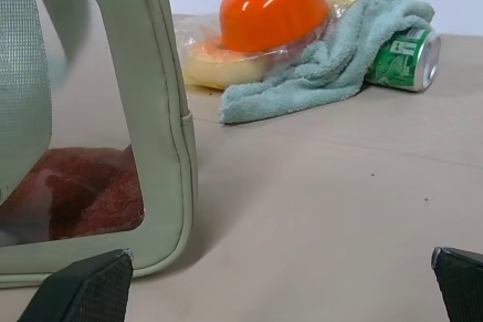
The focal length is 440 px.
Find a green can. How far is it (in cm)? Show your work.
Pixel: (405, 64)
Edges: (398, 87), (409, 28)
Size in the image = √((409 − 398)² + (87 − 28)²) = 60 px
Actual size ≈ 5.3 cm
Distance = focal length × actual size / size in the image = 440 × 5.3 / 60 = 38.9 cm
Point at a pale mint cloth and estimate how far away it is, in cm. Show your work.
Pixel: (328, 72)
Edges: (312, 43), (348, 96)
Size in the image = √((348 − 312)² + (96 − 43)²) = 64 px
Actual size ≈ 5.8 cm
Distance = focal length × actual size / size in the image = 440 × 5.8 / 64 = 39.9 cm
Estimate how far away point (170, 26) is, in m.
0.17
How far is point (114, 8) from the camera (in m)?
0.15
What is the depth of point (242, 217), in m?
0.26
